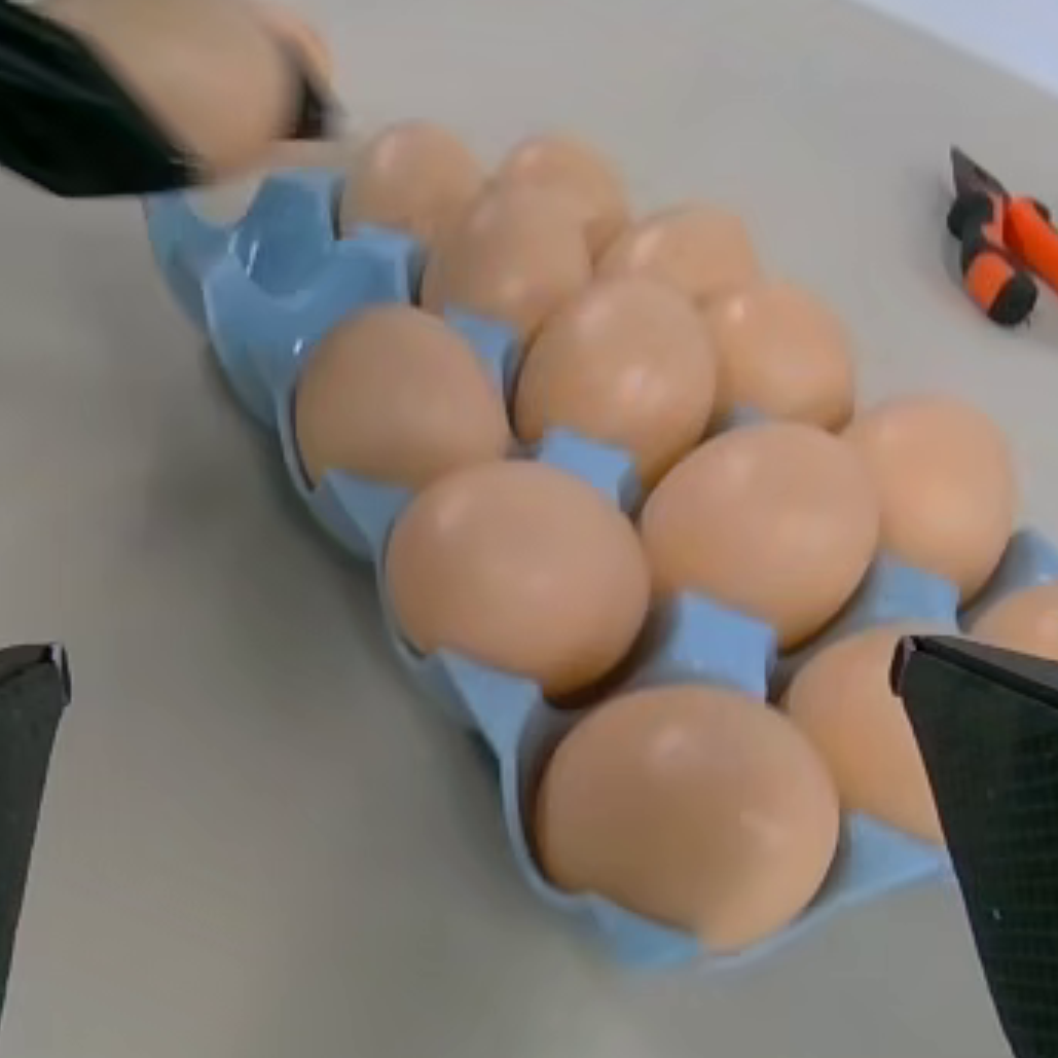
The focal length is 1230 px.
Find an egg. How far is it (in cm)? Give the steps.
Pixel: (686, 812)
Edges: (554, 751), (828, 862)
Size in pixels = sqrt((828 - 554)**2 + (862 - 751)**2) = 296 px
Physical size ~ 4.2 cm
Distance from the camera = focal length * physical size / size in pixels = 1230 * 4.2 / 296 = 17.5 cm
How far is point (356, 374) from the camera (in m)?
0.233
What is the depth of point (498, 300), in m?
0.279
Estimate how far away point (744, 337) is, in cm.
27.3
